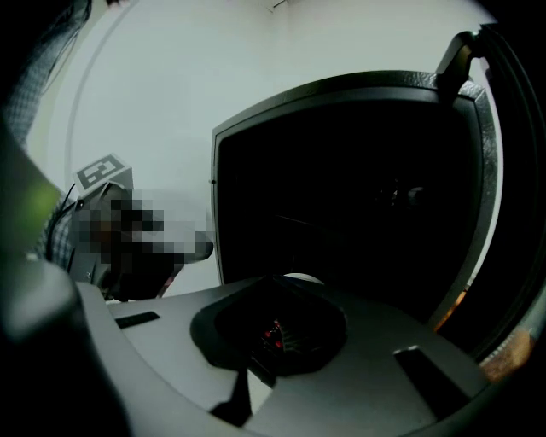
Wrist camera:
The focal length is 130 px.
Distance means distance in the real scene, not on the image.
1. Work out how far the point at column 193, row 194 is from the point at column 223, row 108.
A string stretched from the point at column 193, row 194 to the point at column 223, row 108 would measure 39.7 centimetres.
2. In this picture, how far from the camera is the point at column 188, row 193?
The depth at the point at column 188, row 193 is 44.8 centimetres.
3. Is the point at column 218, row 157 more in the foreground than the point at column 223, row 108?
Yes.
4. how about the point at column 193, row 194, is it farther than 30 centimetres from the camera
Yes.
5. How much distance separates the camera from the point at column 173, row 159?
The camera sees the point at column 173, row 159 at a depth of 38.0 centimetres.
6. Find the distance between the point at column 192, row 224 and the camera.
The depth of the point at column 192, row 224 is 47.5 centimetres.
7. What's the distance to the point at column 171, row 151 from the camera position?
Relative to the camera, the point at column 171, row 151 sits at a depth of 36.6 centimetres.
